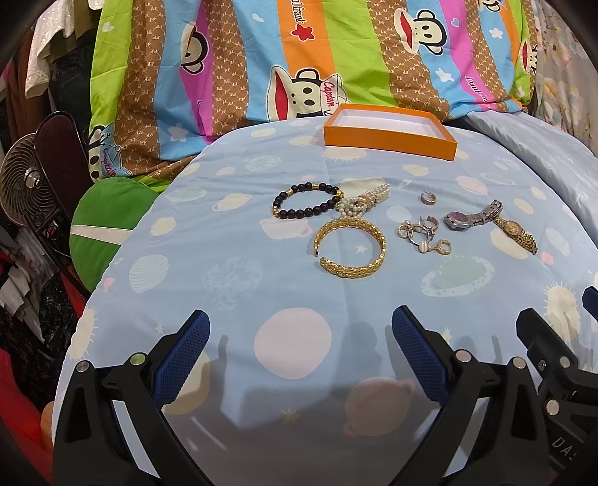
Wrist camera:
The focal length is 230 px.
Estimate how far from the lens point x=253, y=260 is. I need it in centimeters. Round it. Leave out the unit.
18

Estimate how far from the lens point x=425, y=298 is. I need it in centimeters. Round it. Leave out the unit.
14

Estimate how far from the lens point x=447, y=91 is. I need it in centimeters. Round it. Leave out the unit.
45

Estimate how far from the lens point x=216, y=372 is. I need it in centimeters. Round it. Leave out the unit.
12

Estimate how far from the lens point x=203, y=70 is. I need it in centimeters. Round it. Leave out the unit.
51

